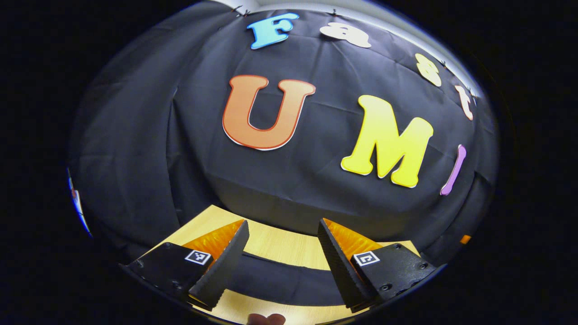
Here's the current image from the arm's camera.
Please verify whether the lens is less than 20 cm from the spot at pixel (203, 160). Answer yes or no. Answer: no
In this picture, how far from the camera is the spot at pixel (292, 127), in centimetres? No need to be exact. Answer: 44 cm
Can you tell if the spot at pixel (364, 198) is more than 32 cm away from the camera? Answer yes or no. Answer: yes
